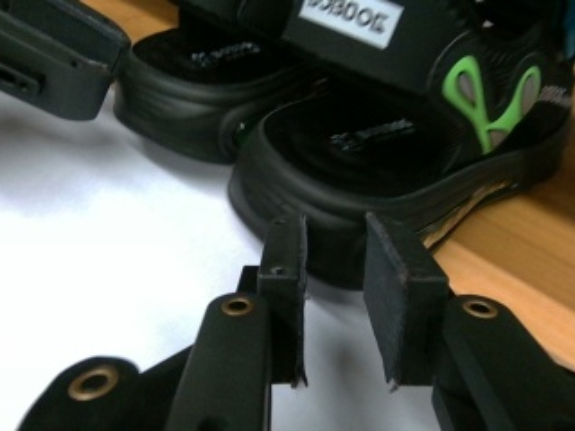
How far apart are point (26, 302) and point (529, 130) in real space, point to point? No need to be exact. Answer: 18 centimetres
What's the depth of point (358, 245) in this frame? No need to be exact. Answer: 9 centimetres
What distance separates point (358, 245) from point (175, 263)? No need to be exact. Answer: 8 centimetres
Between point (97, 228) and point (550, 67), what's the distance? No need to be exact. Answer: 17 centimetres
